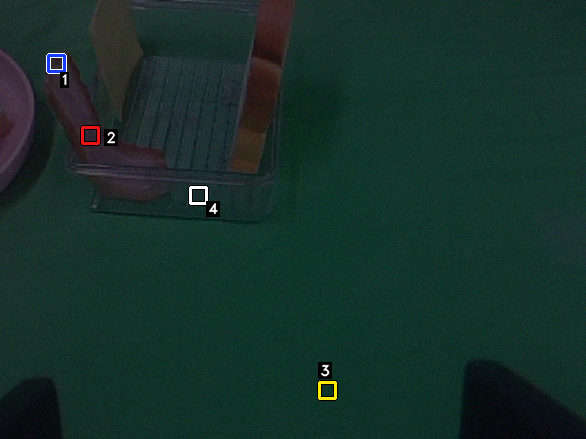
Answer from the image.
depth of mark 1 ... 41.8 centimetres.
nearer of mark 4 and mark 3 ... Mark 3.
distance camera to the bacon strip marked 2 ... 44.6 centimetres.
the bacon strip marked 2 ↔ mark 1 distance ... 5.0 centimetres.
